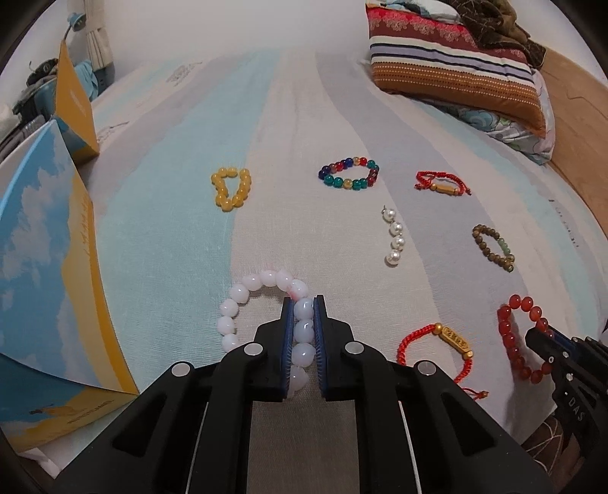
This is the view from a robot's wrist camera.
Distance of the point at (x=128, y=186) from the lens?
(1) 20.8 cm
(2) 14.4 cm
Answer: 1
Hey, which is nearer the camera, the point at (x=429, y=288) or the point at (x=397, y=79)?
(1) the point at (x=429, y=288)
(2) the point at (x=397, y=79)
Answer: 1
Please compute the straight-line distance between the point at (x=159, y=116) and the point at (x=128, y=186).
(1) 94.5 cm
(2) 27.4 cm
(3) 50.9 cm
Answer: 2
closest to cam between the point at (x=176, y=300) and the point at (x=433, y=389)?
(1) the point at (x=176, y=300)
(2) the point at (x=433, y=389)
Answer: 2
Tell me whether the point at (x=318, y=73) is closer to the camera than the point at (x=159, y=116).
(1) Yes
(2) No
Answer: 2
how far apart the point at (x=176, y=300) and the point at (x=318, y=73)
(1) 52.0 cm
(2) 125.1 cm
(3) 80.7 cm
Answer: 3
